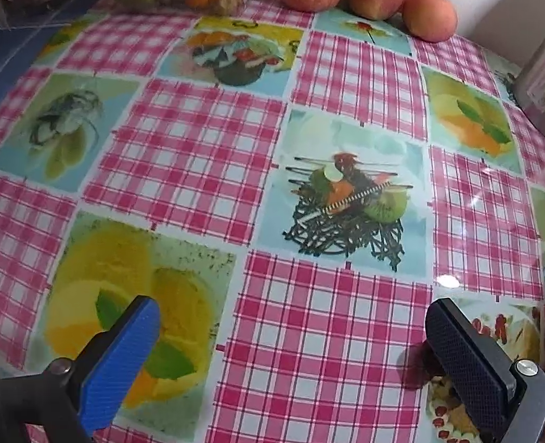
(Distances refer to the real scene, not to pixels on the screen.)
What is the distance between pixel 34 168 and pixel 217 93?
0.159 metres

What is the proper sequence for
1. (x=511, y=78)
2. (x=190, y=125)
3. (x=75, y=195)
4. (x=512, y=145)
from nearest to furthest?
(x=75, y=195)
(x=190, y=125)
(x=512, y=145)
(x=511, y=78)

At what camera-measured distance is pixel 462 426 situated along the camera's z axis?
0.485 feet

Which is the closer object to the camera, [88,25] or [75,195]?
[75,195]

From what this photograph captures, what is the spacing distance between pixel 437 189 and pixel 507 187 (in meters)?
0.087

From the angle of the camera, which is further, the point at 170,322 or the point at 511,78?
the point at 511,78

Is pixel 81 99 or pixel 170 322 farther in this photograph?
pixel 81 99

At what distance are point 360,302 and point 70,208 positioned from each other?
0.196 meters

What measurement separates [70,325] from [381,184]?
0.737ft

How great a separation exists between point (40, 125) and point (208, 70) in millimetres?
156

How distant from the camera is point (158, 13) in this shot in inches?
11.21

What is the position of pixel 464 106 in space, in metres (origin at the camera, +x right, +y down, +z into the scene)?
(0.191, -0.113, 0.264)

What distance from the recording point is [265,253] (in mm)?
188

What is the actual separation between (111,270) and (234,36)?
236 mm

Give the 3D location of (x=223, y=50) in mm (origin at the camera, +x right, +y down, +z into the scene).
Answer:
(-46, -153, 257)

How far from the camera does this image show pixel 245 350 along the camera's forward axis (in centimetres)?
16.4

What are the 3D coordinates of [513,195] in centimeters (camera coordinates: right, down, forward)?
(21.6, -2.0, 22.8)

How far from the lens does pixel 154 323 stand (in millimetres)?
106

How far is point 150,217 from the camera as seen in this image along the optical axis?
18.9 centimetres

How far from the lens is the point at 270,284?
181mm

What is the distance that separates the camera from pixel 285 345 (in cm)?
16.7

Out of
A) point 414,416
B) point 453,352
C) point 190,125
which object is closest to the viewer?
point 453,352

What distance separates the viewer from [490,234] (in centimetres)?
20.7
